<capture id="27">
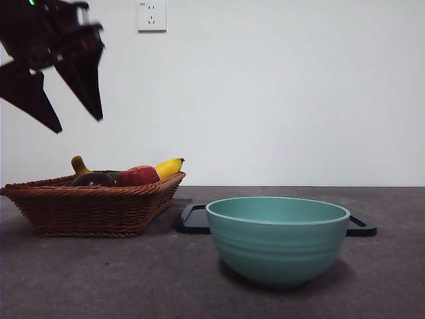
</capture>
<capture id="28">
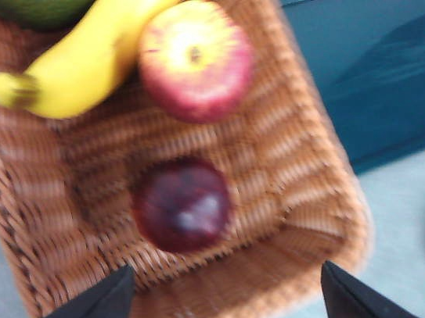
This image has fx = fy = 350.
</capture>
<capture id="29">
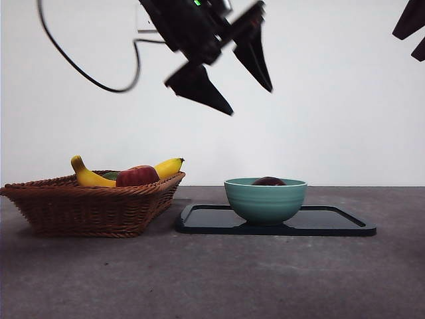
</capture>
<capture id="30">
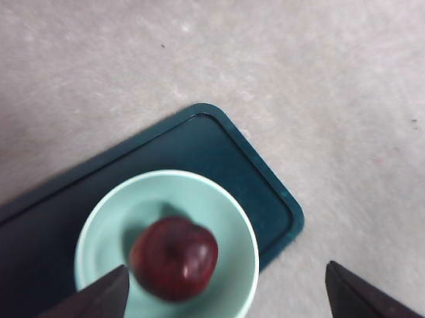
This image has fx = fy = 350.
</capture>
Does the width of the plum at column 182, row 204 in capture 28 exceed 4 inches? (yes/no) No
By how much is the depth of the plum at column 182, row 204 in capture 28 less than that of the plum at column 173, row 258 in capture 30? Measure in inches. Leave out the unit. 1.9
